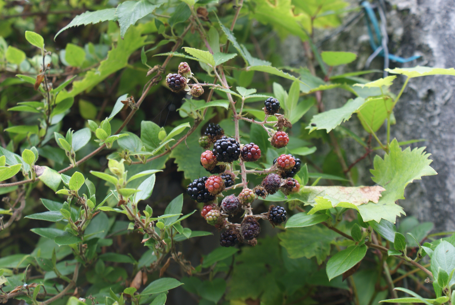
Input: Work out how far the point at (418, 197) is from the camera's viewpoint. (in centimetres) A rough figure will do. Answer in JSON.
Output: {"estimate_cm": 29}
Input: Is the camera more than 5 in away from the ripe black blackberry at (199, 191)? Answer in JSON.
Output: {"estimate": true}
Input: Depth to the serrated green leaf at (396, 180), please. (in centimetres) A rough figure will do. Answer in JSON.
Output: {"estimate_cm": 21}
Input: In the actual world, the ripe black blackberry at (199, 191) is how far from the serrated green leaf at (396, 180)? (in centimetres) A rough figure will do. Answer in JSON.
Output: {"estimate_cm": 13}
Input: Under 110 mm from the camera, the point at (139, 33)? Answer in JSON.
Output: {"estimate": false}
